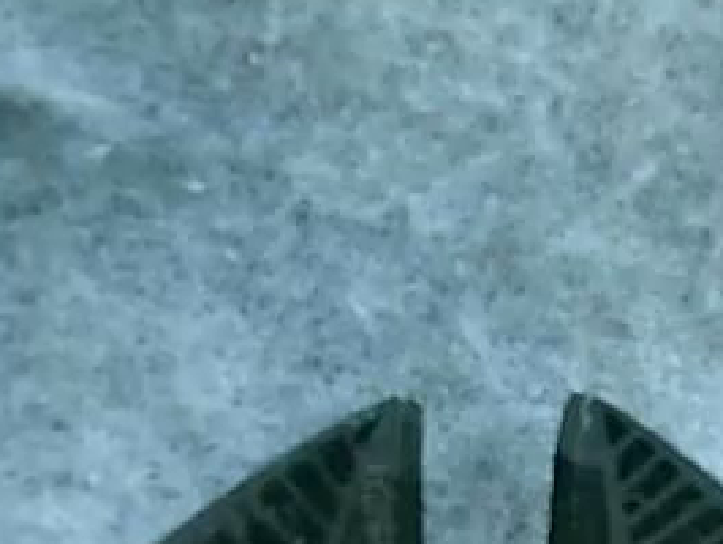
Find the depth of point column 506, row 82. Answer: 121 millimeters
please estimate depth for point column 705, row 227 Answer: 124 millimeters
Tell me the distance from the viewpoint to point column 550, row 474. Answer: 126 millimeters
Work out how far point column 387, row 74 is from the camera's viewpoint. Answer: 120 millimeters
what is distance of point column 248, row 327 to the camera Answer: 123 millimeters
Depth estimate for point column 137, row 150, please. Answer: 120 millimeters
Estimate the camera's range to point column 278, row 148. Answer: 121 millimeters
